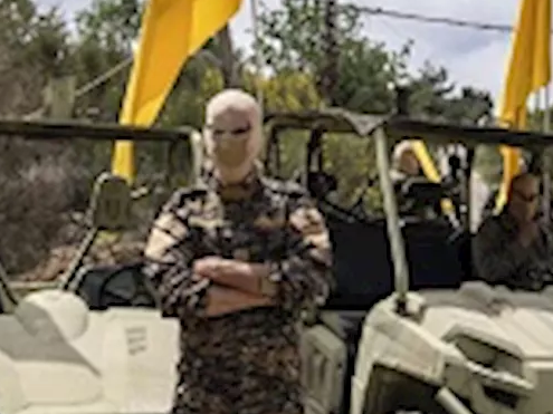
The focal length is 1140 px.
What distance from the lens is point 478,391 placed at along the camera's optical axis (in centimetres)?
439

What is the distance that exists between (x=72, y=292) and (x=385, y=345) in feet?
4.27

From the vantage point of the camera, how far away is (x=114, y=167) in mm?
6695

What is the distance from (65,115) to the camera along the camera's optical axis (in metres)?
5.13

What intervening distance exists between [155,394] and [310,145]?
278cm

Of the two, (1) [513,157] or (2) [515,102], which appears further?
(2) [515,102]

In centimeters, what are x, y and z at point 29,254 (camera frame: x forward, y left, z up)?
(1323, 284, -55)

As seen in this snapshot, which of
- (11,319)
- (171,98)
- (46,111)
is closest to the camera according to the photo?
(11,319)

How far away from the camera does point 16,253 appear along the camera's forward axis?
13207 millimetres

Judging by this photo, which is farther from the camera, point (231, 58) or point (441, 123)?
point (231, 58)

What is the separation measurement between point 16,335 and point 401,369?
1.54 meters

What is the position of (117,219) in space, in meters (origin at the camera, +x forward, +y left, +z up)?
(4.66, 0.65, -0.05)

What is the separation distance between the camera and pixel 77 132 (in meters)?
4.84

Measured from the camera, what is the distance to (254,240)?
342 centimetres

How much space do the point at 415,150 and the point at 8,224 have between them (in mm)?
6112

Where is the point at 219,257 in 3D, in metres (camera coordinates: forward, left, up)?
(3.42, 0.17, -0.15)

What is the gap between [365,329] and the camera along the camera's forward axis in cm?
490

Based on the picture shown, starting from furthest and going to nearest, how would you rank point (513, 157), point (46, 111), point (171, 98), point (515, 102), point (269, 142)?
1. point (171, 98)
2. point (515, 102)
3. point (513, 157)
4. point (269, 142)
5. point (46, 111)

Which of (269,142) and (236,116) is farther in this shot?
(269,142)

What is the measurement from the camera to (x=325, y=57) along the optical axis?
25.4m

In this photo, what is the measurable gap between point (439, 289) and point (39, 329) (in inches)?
84.4

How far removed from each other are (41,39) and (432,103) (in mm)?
6943

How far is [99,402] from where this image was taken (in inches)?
145
